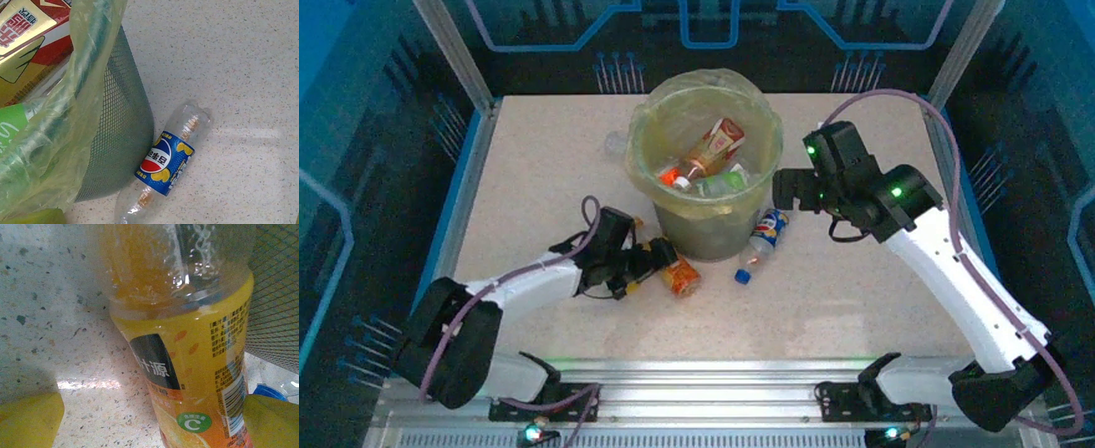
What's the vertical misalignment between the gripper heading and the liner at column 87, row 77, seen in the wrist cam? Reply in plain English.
To bring the jaws onto the liner at column 87, row 77 vertically in the wrist view, the gripper should travel 4.7 cm up.
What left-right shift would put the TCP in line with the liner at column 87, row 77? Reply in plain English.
The horizontal offset in the image from the tool tip to the liner at column 87, row 77 is 4.5 cm to the left.
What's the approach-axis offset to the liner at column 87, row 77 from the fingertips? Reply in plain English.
The forward distance from the fingertips along the approach axis to the liner at column 87, row 77 is 4.4 cm.
